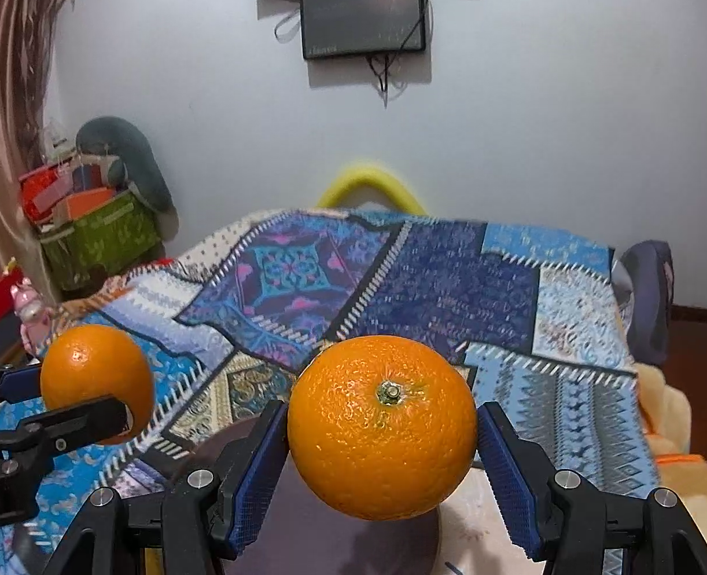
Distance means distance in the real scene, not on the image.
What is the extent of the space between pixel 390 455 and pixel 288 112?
1301mm

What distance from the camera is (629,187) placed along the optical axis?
98.2cm

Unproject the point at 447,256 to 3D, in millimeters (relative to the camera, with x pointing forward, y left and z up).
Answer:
(456, -122, 41)

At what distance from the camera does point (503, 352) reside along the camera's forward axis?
1.079 feet

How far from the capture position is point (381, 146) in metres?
1.170

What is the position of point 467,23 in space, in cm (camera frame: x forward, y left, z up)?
(87.6, -33.8, 86.1)

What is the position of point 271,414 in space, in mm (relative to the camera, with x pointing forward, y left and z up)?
(102, 25, -38)

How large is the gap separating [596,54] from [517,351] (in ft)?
3.791

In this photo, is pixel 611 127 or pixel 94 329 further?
pixel 611 127

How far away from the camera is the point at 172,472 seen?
9.25 inches

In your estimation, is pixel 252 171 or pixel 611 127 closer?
pixel 611 127

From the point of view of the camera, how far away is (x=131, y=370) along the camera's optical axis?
0.141 metres

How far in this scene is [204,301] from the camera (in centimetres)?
42.5

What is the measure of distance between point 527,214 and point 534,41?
0.630m

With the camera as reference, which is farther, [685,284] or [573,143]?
[685,284]

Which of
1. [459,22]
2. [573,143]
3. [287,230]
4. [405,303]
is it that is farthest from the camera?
[573,143]

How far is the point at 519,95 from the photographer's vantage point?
3.139 ft

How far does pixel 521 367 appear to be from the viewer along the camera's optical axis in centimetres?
31.5

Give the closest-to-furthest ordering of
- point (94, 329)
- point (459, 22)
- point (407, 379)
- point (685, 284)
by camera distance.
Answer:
point (407, 379) < point (94, 329) < point (459, 22) < point (685, 284)

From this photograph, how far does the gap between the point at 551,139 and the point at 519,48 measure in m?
0.331

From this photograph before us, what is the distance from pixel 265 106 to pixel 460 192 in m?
0.771

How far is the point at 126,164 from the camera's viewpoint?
1230 millimetres

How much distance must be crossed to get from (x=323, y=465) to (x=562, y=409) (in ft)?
0.903
